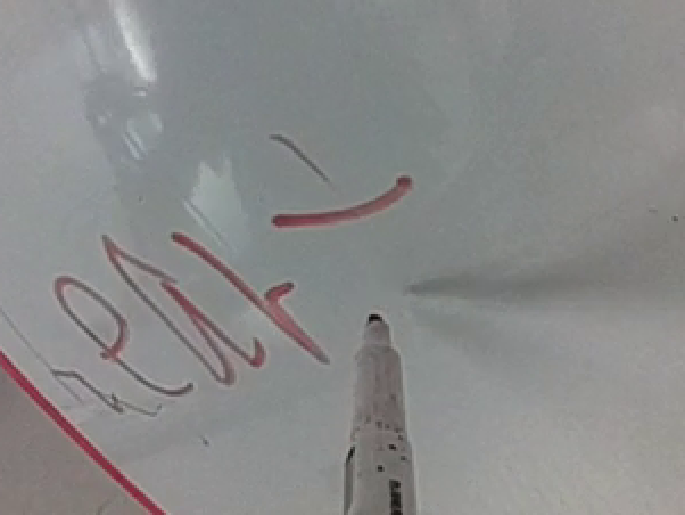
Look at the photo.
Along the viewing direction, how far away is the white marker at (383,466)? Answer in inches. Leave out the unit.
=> 4.4
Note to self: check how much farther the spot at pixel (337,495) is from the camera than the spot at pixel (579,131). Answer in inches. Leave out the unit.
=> 3.8
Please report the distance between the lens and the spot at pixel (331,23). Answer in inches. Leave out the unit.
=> 4.6
